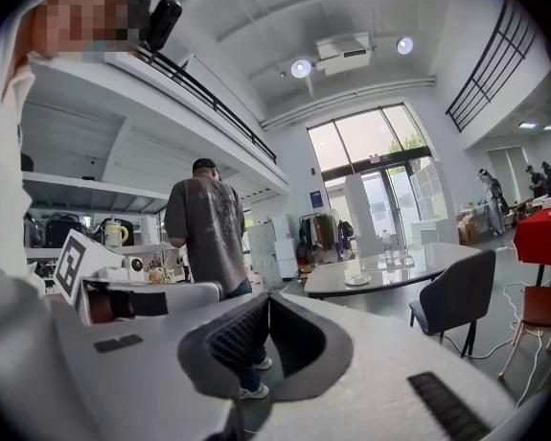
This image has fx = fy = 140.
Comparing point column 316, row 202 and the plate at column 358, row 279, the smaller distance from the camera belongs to the plate at column 358, row 279.
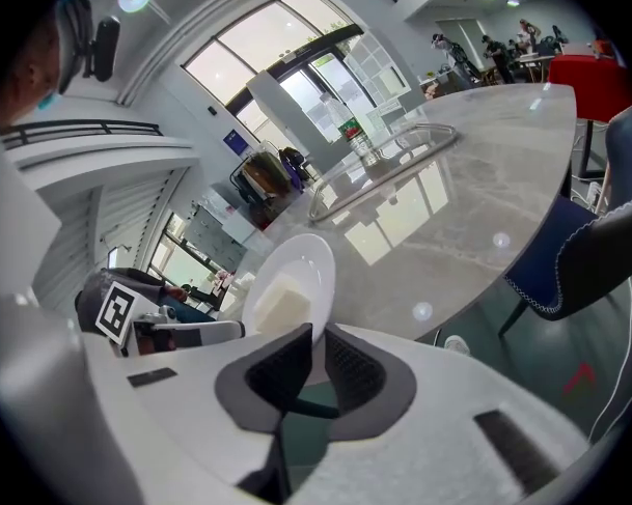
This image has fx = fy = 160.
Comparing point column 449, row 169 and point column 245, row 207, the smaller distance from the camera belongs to point column 449, row 169.
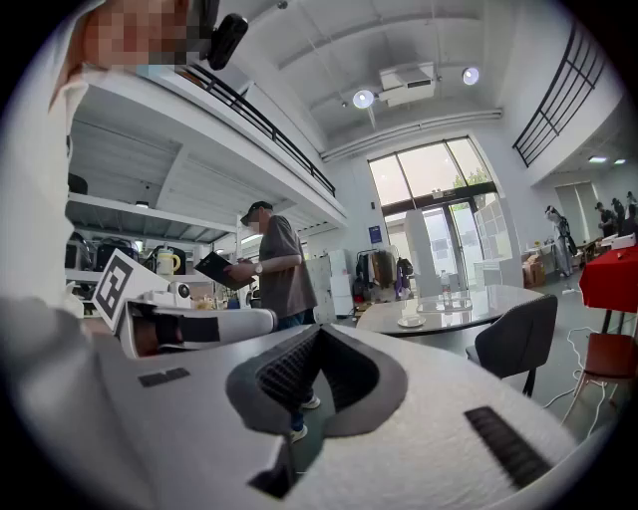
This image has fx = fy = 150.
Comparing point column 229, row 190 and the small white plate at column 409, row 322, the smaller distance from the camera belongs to the small white plate at column 409, row 322.
